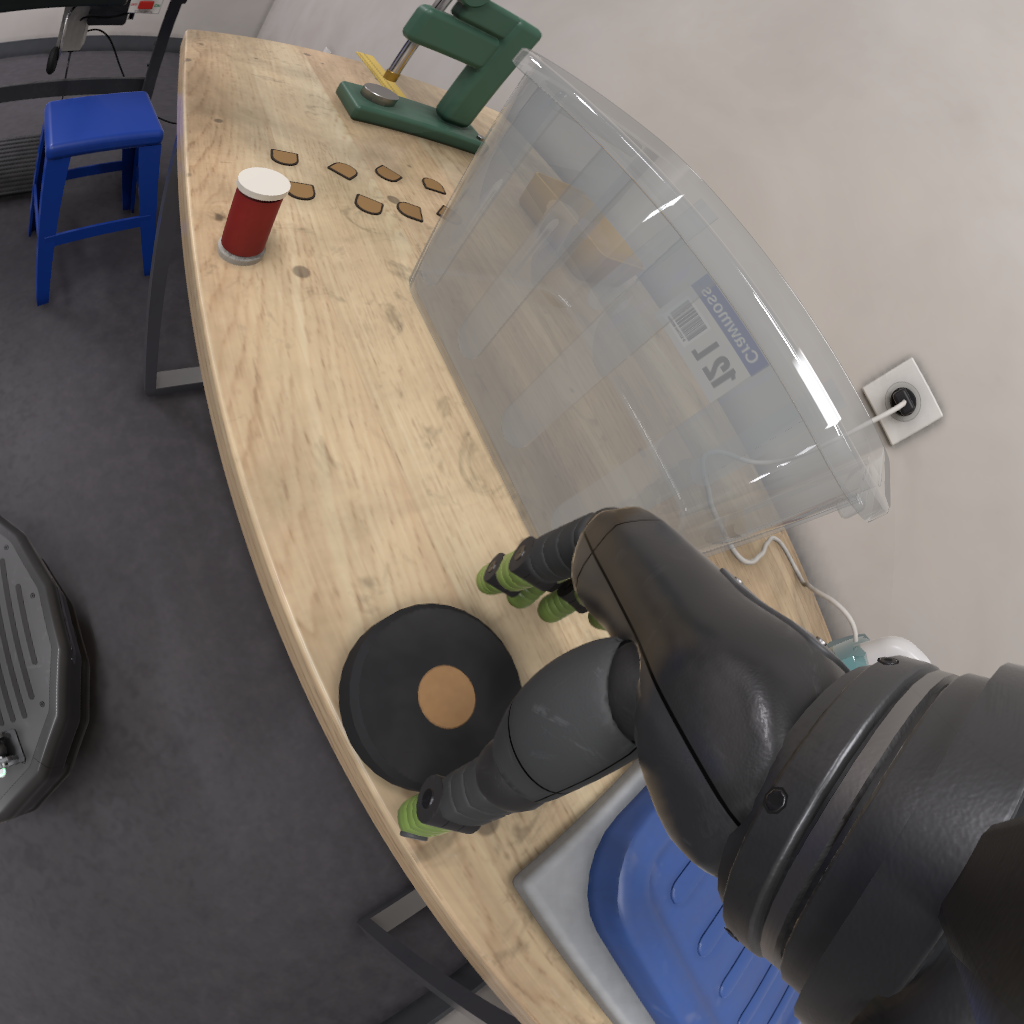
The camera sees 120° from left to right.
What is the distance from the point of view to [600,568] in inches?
4.73

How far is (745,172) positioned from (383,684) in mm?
751

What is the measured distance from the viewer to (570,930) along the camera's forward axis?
0.598ft

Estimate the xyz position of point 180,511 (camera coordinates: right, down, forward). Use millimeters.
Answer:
(-711, -1, 880)

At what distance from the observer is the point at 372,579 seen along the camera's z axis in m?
0.228

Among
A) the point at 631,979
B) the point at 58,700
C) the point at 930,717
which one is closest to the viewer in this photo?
the point at 930,717

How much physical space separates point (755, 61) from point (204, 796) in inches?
60.75

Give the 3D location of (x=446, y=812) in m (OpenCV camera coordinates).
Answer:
(-0.019, 0.087, 0.122)

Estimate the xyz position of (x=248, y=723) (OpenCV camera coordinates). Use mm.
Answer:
(-517, 415, 800)

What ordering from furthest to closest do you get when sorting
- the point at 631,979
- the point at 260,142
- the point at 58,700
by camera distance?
the point at 58,700 → the point at 260,142 → the point at 631,979

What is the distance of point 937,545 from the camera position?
46.5 cm

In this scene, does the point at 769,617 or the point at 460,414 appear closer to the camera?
the point at 769,617

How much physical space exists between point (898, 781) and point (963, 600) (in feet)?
2.265

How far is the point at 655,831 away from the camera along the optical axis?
21.2 centimetres

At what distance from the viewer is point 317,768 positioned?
842 mm

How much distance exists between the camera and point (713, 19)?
43.9 centimetres

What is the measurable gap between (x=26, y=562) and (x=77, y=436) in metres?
0.450

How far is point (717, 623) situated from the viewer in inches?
3.24

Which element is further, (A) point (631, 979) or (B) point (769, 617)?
(A) point (631, 979)

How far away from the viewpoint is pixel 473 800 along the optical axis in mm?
115

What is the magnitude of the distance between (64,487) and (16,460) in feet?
0.489

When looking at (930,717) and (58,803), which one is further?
(58,803)

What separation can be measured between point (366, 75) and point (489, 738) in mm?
838
